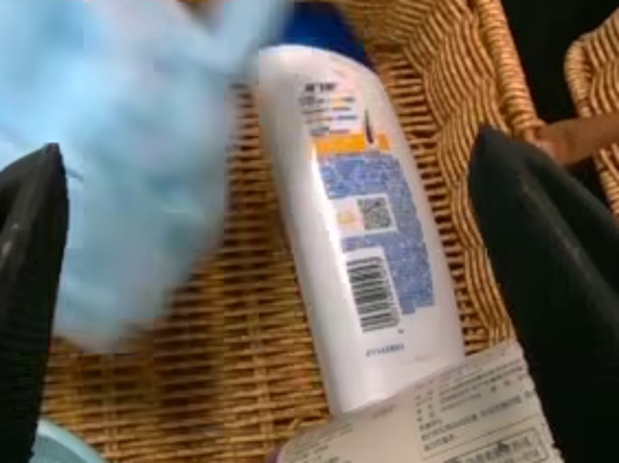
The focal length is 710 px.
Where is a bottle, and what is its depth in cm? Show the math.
Location: (358, 218)
Edge pixels: (285, 217), (419, 184)
Span in the image = sqrt((419 - 285)^2 + (217 - 184)^2) = 138 px
Real span: about 5.3 cm
Depth = focal length * real span / span in the image = 710 * 5.3 / 138 = 27.3 cm
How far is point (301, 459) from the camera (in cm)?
21.8
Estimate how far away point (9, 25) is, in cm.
18.8
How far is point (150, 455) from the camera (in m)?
0.256
